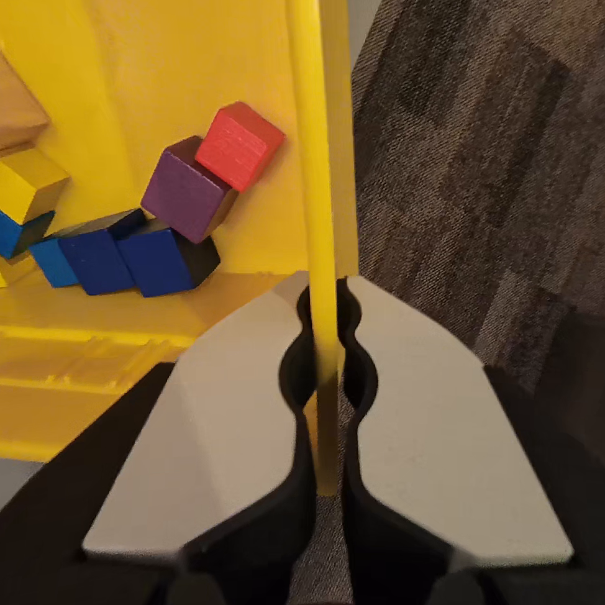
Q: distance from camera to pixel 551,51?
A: I'd estimate 1179 mm.
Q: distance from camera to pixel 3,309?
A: I'd estimate 206 mm.
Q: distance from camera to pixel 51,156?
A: I'd estimate 202 mm.
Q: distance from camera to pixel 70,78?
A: I'd estimate 185 mm.
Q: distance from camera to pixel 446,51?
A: I'd estimate 1120 mm.
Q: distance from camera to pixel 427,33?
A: I'd estimate 1106 mm.
